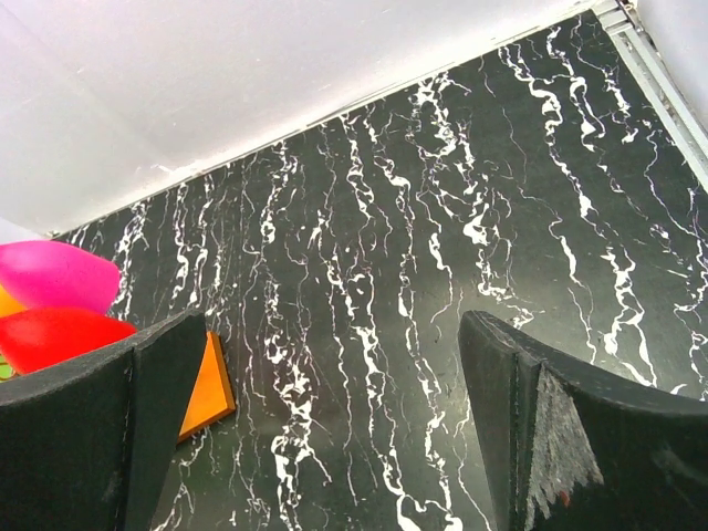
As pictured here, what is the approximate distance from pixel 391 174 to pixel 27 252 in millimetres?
441

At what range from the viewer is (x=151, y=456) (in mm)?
107

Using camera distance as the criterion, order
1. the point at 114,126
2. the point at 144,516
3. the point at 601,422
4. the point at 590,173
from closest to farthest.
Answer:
the point at 601,422 < the point at 144,516 < the point at 590,173 < the point at 114,126

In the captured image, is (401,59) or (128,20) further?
(401,59)

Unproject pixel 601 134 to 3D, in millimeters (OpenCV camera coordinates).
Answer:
(297, -163, 519)

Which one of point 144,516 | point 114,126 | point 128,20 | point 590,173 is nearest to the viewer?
point 144,516

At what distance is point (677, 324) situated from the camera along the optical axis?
41.1 centimetres

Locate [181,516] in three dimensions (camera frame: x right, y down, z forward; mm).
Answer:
(-216, 308, 539)

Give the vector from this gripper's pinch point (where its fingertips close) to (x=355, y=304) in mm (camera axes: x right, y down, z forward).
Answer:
(9, 28, 412)

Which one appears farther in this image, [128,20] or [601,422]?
[128,20]

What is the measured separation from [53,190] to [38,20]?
0.36 metres

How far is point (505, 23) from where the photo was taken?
24.95 inches

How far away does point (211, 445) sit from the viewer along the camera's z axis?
1.848ft

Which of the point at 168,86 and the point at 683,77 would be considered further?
the point at 168,86

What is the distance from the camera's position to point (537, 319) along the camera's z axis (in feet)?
1.52

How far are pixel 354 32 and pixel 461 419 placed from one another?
0.54 meters

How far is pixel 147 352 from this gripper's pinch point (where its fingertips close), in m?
0.06

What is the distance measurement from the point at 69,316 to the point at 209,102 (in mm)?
449

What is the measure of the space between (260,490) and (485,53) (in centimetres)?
67.2

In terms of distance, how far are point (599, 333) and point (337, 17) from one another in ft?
1.73

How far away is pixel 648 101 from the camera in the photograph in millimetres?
512

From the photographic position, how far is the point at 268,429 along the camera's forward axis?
53.9cm

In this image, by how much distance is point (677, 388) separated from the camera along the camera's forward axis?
391mm

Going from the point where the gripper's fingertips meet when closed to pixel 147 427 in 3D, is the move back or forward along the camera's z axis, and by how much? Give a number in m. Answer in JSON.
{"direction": "back", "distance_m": 0.045}

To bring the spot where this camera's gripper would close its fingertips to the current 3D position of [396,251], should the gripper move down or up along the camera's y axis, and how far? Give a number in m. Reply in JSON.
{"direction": "up", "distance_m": 0.040}

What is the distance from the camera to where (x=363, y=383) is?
514 millimetres

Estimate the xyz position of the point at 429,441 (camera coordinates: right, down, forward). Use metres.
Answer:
(0.079, 0.182, 0.458)
